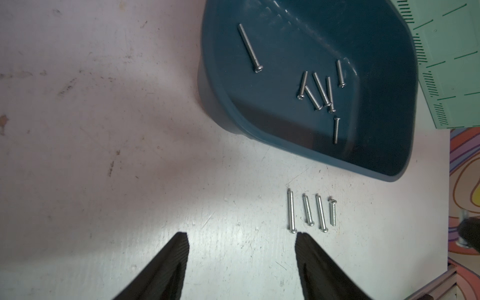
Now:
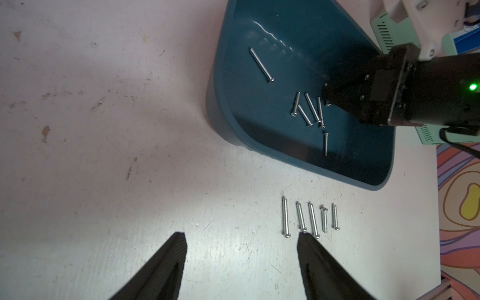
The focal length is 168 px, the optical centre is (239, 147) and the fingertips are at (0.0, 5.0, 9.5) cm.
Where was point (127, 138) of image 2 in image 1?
[106, 128]
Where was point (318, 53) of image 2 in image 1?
[329, 25]
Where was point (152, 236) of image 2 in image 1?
[143, 238]
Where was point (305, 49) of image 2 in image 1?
[314, 20]
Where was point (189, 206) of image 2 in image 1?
[183, 203]
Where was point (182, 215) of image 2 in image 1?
[176, 214]
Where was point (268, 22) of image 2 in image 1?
out of view
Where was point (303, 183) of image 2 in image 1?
[310, 174]
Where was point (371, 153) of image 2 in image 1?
[386, 140]
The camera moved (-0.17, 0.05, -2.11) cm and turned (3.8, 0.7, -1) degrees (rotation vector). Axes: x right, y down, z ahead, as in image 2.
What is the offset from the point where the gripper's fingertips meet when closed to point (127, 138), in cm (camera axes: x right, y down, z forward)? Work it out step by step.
In image 1: (106, 128)
Lens distortion: small
With the camera's turn undone = (106, 128) rotated by (-3.8, -0.7, 1) degrees = (104, 137)
Shift in x = 104 - 127 = -23 px
Pixels from centre = 104 - 239 = -135 px
Depth = (focal length * move right - pixels from centre * move ahead) / shift = (168 * (-0.17) - (-135) * (-2.11)) / (-23) = (-28.56 - 284.85) / (-23) = -313.41 / (-23) = 13.6 cm
Right of the camera = (x - centre x) * depth / focal length = (127 - 239) * 13.6 / 168 = -9.1 cm
Down from the camera = (y - centre y) * depth / focal length = (138 - 147) * 13.6 / 168 = -0.7 cm
From the fingertips = (right, down, depth) - fingertips = (-9.1, -0.7, 13.6) - (0.0, 5.0, 9.5) = (-9.1, -5.7, 4.1) cm
Between the fingers? no
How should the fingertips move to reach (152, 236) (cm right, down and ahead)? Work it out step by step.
In image 1: (143, 238)
Lens distortion: small
With the camera's turn undone = (143, 238) rotated by (-3.8, -0.7, 1) degrees = (135, 252)
Shift in x = 135 - 152 = -17 px
Pixels from centre = 135 - 239 = -104 px
Depth = (focal length * move right - pixels from centre * move ahead) / shift = (168 * (-0.17) - (-104) * (-2.11)) / (-17) = (-28.56 - 219.44) / (-17) = -248 / (-17) = 14.6 cm
Right of the camera ~ -7.6 cm
Down from the camera ~ 7.2 cm
From the fingertips = (right, down, depth) - fingertips = (-7.6, 7.2, 14.6) - (0.0, 5.0, 9.5) = (-7.6, 2.2, 5.1) cm
Between the fingers? no
